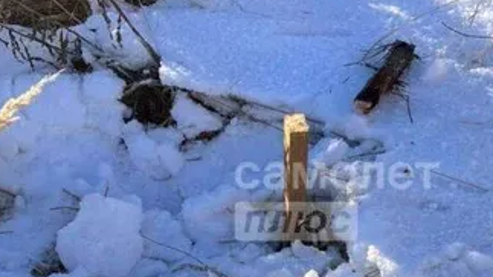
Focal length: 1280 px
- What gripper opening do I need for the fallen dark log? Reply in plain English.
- 0.05 m, roughly.
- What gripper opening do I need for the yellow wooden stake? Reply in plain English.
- 0.04 m, roughly.
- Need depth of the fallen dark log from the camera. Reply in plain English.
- About 2.42 m from the camera.
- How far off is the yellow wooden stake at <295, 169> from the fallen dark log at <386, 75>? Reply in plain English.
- 0.34 m or so.
